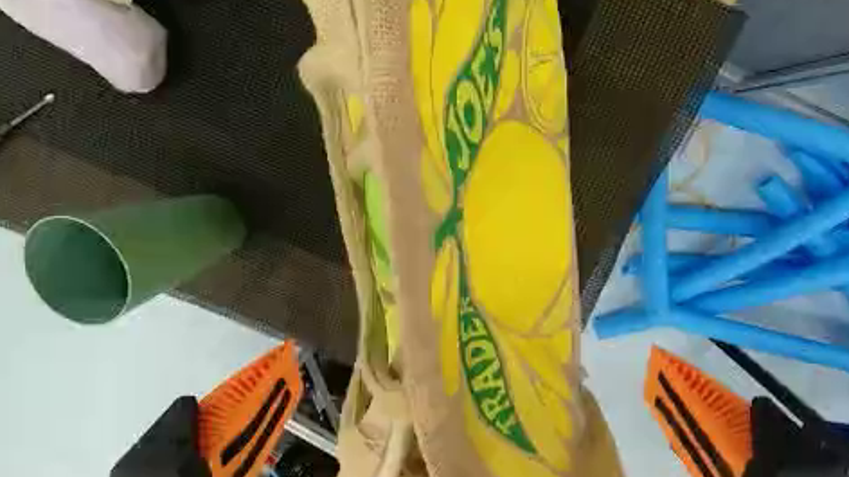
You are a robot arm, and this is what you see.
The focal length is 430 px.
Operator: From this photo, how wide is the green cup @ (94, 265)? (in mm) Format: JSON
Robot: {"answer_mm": 79}
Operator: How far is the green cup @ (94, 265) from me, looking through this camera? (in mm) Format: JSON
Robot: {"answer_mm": 369}
